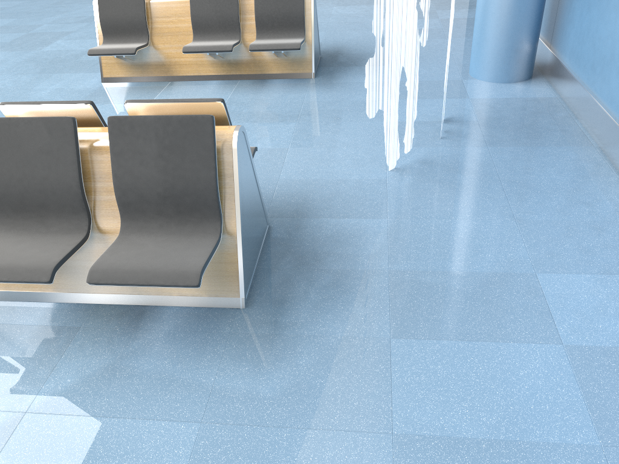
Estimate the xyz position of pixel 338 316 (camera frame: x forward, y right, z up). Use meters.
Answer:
(2.54, 0.14, -0.40)

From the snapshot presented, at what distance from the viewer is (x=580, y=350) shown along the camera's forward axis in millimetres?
2286

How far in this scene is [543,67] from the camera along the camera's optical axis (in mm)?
5131

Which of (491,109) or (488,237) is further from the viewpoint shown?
(491,109)

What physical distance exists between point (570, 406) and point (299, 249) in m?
1.53

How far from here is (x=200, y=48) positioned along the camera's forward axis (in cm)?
512

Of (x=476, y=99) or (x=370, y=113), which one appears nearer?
(x=370, y=113)

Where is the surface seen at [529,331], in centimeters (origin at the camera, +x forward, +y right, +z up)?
(239, 98, -45)

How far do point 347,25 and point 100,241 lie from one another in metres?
5.53

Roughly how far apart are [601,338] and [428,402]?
0.86 m

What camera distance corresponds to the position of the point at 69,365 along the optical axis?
7.82 feet

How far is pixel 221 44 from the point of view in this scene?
5.16m

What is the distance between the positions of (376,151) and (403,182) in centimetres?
50

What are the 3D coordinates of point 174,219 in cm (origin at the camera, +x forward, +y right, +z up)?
(252, -63, 6)

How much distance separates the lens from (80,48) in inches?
273

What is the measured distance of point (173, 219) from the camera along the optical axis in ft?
8.26

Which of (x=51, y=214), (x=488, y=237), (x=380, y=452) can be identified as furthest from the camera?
(x=488, y=237)

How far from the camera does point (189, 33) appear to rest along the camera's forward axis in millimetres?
5467

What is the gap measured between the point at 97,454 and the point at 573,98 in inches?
166

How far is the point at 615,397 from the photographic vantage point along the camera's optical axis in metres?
2.08

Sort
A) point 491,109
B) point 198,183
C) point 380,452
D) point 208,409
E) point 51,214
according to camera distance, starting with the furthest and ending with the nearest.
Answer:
point 491,109 → point 51,214 → point 198,183 → point 208,409 → point 380,452

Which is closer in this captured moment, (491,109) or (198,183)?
(198,183)

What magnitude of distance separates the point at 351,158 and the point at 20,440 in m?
2.67
